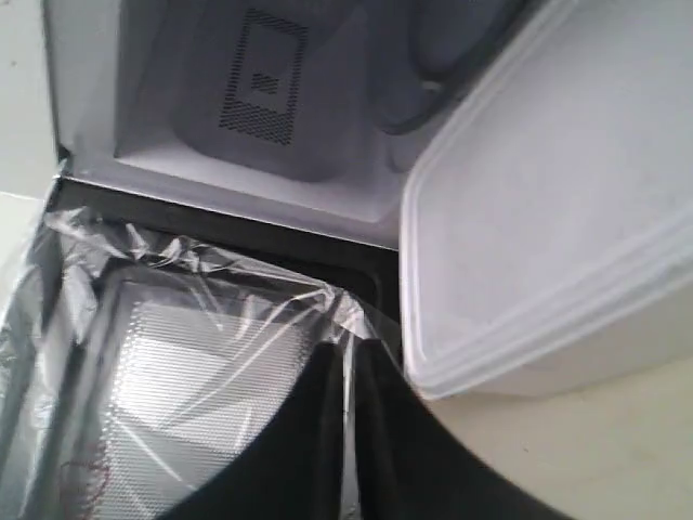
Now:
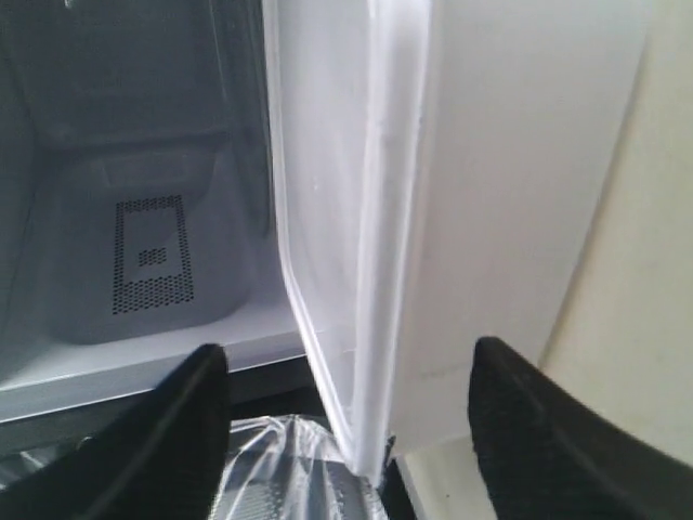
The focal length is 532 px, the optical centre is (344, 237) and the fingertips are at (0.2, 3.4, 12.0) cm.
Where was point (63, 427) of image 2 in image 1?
[169, 218]
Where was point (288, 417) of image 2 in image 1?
[338, 289]
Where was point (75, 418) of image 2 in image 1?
[180, 215]
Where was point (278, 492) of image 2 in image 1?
[307, 339]
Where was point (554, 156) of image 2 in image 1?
out of view
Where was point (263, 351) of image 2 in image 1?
[340, 227]
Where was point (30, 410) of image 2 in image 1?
[146, 189]
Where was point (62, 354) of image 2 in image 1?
[181, 152]
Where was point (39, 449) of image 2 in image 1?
[144, 229]
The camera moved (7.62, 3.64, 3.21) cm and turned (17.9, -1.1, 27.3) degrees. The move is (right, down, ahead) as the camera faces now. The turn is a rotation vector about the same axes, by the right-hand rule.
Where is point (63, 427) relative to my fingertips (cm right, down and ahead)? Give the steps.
Same point in image 1: (169, 218)
Lens distortion: small
Without the rotation = (169, 218) rotated by (-17.9, 1.1, -27.3) degrees = (221, 468)
Parallax in x = 221 - 63 = 158 px
Pixels from centre = 221 - 344 = -123 px
Depth = (focal length · move right - pixels from centre · move ahead) / parallax = (532 · 7.62 - (-123) · 3.21) / 158 = (4053.84 - (-394.83)) / 158 = 4448.67 / 158 = 28.2 cm
Right of the camera ≈ -14.7 cm
Down from the camera ≈ 9.9 cm
From the fingertips = (right, down, depth) - fingertips = (-14.7, 9.9, 28.2) - (0.2, 3.4, 12.0) = (-14.9, 6.5, 16.2) cm
Between the fingers? no
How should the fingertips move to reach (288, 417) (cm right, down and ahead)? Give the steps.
Same point in image 1: (338, 289)
Lens distortion: small
Without the rotation = (338, 289) rotated by (-17.9, 1.1, -27.3) degrees = (416, 455)
Parallax in x = 416 - 288 = 128 px
Pixels from centre = 416 - 344 = 72 px
Depth = (focal length · move right - pixels from centre · move ahead) / parallax = (532 · 7.62 - 72 · 3.21) / 128 = (4053.84 - 231.12) / 128 = 3822.72 / 128 = 29.9 cm
Right of the camera = (x - centre x) · depth / focal length = (288 - 344) · 29.9 / 532 = -3.1 cm
Down from the camera = (y - centre y) · depth / focal length = (417 - 237) · 29.9 / 532 = 10.1 cm
From the fingertips = (right, down, depth) - fingertips = (-3.1, 10.1, 29.9) - (0.2, 3.4, 12.0) = (-3.3, 6.7, 17.9) cm
Between the fingers? no
